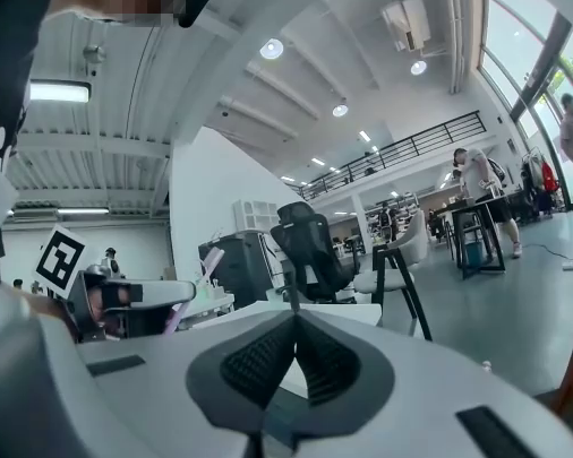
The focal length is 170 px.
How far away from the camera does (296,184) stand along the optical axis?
26.861ft

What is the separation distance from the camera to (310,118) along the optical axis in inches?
242.70

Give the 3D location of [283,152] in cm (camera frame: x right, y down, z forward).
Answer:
(-16.4, -351.6, 742.7)

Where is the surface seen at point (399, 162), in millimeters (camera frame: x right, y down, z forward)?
(3610, -2178, 4641)

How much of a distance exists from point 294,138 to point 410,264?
7.554 metres

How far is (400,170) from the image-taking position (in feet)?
15.166

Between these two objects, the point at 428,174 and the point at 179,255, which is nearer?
the point at 179,255

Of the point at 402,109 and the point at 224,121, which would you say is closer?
the point at 402,109

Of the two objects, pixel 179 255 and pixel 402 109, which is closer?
pixel 179 255

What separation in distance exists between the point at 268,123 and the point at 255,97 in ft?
3.705

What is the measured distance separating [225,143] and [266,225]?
2.075 meters

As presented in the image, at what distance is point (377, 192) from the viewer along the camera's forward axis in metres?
5.534

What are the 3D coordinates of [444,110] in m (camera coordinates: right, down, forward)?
(5.065, -3.926, 3.544)

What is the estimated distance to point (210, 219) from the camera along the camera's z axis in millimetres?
2775

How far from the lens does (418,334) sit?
0.843 metres

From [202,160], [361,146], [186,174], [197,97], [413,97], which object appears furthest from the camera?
[361,146]

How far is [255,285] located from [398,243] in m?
1.366

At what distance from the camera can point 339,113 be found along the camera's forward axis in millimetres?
4783

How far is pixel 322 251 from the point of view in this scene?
1.240 metres

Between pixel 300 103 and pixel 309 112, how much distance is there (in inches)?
23.66

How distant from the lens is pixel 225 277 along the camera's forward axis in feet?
5.743

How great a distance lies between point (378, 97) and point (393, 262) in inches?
257.13

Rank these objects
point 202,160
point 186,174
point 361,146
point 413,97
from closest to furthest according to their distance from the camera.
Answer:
point 186,174 → point 202,160 → point 413,97 → point 361,146
